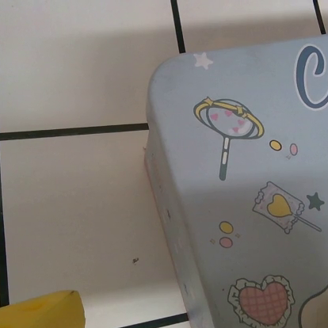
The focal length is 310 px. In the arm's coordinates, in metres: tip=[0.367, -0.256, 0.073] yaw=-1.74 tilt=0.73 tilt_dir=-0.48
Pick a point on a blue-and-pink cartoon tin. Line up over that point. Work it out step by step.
Blue-and-pink cartoon tin: pixel (287, 182)
Where the gripper would land: (211, 305)
Gap right in the image ≈ 0.018 m
Gap up in the image ≈ 0.035 m
Image right, in the arm's axes = (cos(yaw), sin(yaw)) = (cos(-1.74), sin(-1.74)) = (-0.168, -0.986)
Image up, in the arm's axes = (-sin(yaw), cos(yaw)) = (0.986, -0.168)
Move = gap right × image right + gap up × image up = 0.018 × (-0.168, -0.986) + 0.035 × (0.986, -0.168) = (0.031, -0.024) m
New position = tip + move = (0.367, -0.256) + (0.031, -0.024) = (0.398, -0.280) m
Distance to move = √(0.031² + (-0.024)²) = 0.039 m
Already lined up (within 0.02 m)? 0.039 ≥ 0.02, so no
